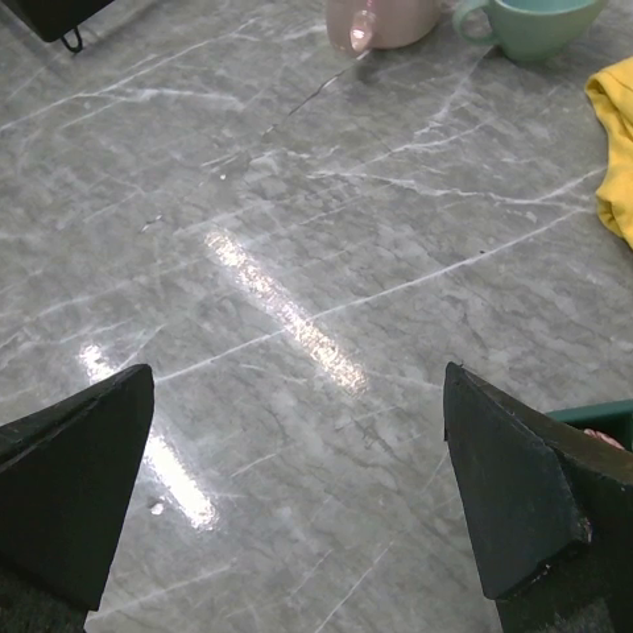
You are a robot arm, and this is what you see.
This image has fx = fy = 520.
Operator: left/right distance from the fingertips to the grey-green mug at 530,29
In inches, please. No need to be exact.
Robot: Around 6 inches right.
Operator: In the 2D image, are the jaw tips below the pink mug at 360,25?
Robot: Yes.
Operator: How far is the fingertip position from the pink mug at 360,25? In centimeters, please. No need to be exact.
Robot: Looks like 35 centimeters.
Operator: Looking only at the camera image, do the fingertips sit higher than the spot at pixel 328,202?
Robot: No.
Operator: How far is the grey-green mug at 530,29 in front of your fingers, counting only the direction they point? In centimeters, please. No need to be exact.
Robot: Around 31 centimeters forward.
